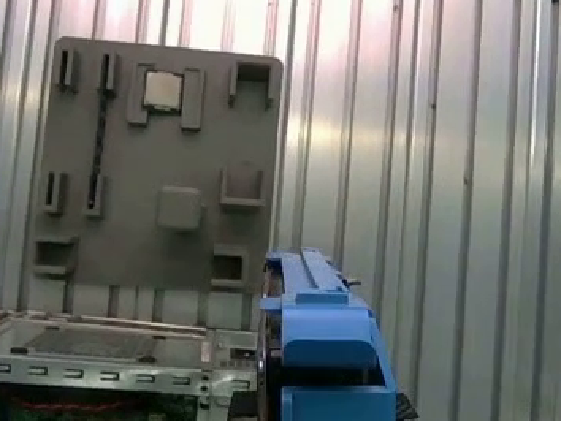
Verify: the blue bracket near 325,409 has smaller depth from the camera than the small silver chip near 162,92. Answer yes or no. yes
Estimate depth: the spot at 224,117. 56.9 cm
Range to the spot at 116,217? 55.8 cm
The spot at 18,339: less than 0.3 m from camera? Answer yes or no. no
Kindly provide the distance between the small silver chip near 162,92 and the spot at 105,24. 8.9 cm
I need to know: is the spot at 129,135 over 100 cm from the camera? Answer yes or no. no
